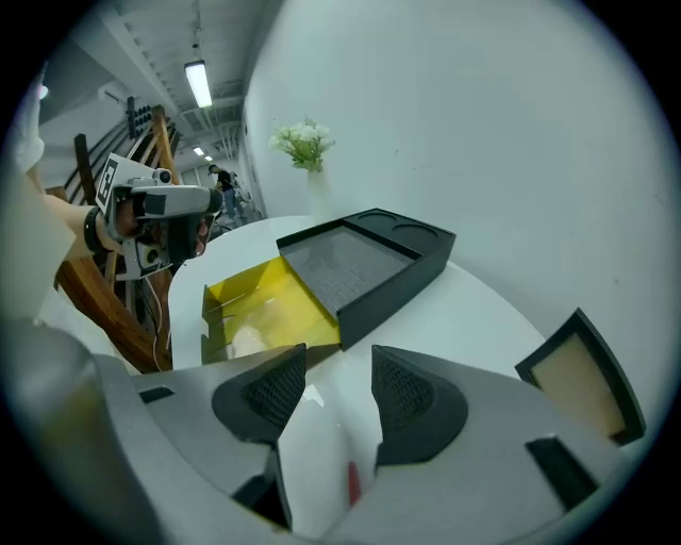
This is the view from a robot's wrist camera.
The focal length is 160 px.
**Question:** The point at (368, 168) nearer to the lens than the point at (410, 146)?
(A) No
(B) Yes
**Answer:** (A)

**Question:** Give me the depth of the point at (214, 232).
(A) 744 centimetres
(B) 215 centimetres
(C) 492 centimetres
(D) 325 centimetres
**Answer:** (B)

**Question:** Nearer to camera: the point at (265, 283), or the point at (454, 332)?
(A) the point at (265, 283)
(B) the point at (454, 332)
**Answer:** (B)

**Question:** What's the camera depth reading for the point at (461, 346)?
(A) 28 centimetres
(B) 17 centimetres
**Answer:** (B)

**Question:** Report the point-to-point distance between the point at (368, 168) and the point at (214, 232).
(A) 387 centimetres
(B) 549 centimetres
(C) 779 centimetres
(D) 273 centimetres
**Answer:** (D)

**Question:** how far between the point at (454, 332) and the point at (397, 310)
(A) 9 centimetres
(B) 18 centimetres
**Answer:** (A)

